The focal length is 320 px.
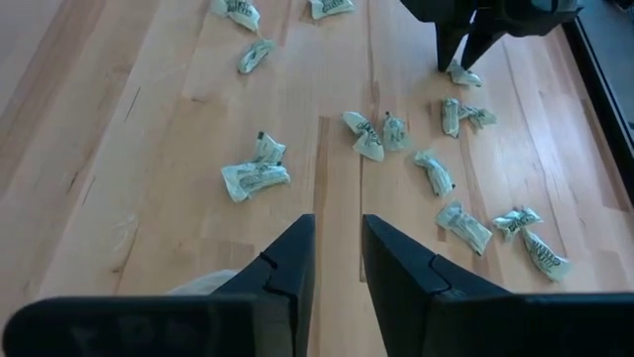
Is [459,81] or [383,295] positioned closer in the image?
[383,295]

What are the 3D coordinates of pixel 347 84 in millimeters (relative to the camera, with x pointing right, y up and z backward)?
(35, 100, -350)

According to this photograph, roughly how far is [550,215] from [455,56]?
22.3 centimetres

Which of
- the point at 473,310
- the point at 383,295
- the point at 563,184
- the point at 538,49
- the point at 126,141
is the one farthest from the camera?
the point at 538,49

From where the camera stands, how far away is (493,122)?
1.214ft

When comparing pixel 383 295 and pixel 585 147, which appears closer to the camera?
pixel 383 295

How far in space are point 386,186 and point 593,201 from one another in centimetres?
26.9

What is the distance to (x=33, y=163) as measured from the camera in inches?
9.27

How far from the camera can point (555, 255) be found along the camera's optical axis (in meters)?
0.31

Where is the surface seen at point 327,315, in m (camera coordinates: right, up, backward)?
(0.010, -0.106, -0.246)

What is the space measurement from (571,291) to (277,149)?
316 millimetres

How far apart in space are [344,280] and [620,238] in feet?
1.11

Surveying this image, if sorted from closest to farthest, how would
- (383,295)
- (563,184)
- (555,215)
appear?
(383,295) → (555,215) → (563,184)

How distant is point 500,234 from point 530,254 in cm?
3.5

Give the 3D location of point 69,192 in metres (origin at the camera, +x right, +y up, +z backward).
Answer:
(-0.179, -0.012, -0.233)

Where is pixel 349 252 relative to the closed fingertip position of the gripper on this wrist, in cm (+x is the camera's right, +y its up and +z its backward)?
(1.8, -4.5, -16.2)

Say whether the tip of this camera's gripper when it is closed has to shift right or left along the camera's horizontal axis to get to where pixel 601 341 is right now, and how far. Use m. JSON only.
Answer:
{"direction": "right", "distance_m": 0.022}

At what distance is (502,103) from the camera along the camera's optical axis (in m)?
0.41

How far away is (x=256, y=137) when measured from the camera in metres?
0.29

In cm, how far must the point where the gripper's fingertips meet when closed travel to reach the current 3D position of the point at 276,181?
17.1

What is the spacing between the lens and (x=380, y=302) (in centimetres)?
9.0

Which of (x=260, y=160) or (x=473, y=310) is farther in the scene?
(x=260, y=160)

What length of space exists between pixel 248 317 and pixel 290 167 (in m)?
0.26

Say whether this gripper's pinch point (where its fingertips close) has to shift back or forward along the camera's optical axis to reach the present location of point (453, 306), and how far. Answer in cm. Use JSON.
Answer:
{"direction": "back", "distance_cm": 5.4}

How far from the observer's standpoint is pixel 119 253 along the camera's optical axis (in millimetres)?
226

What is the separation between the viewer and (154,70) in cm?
29.4

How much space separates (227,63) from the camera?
319mm
